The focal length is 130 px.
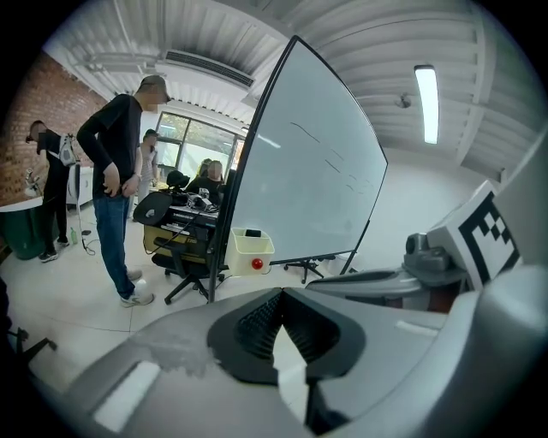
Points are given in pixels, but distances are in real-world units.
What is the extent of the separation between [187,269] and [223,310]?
1.09 metres

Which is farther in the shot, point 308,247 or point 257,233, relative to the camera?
point 308,247

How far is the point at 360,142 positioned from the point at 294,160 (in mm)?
475

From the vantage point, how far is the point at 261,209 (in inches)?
16.73

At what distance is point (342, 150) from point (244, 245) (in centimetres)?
57.9

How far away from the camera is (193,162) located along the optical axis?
3.24 metres

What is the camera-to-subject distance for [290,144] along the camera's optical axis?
1.251ft

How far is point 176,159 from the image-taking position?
2979 mm

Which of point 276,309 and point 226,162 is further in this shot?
point 226,162

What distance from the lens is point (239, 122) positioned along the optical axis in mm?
3267

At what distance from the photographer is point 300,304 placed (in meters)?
0.08

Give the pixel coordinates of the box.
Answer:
(250, 251)

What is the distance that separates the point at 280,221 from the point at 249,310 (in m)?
0.43

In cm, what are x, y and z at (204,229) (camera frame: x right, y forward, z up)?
(-53.5, 89.3, -7.3)

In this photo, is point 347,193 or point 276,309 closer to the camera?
point 276,309

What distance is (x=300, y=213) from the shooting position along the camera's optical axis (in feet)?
1.73

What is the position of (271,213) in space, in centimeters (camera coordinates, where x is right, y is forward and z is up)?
(-1.7, 45.2, 2.3)

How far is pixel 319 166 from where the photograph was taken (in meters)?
0.48
